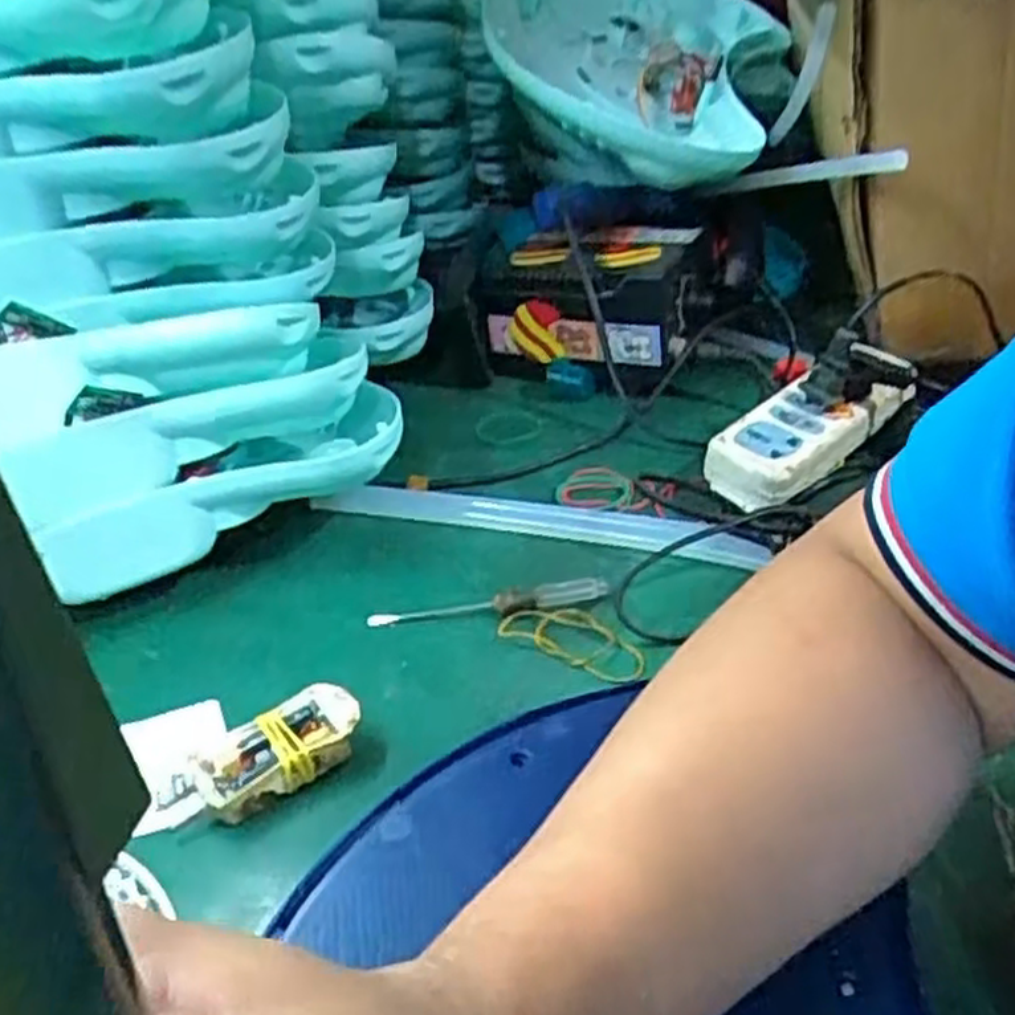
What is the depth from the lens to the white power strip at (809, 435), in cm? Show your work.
Edge pixels: (733, 504), (912, 384)
Real size across the view ~ 13.3 cm
Size in pixels = sqrt((912 - 733)**2 + (504 - 384)**2) = 216 px
Focal length ~ 1010 px
Distance = focal length * real size / size in pixels = 1010 * 13.3 / 216 = 62.2 cm
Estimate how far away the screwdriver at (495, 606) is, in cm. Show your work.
Edge pixels: (366, 625), (610, 586)
Real size across the view ~ 13.4 cm
Size in pixels = sqrt((610 - 366)**2 + (625 - 586)**2) = 247 px
Distance = focal length * real size / size in pixels = 1010 * 13.4 / 247 = 54.8 cm
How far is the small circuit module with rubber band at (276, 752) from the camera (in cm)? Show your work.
Edge pixels: (200, 796), (360, 705)
Real size across the view ~ 8.5 cm
Size in pixels = sqrt((360 - 200)**2 + (796 - 705)**2) = 184 px
Distance = focal length * real size / size in pixels = 1010 * 8.5 / 184 = 46.7 cm
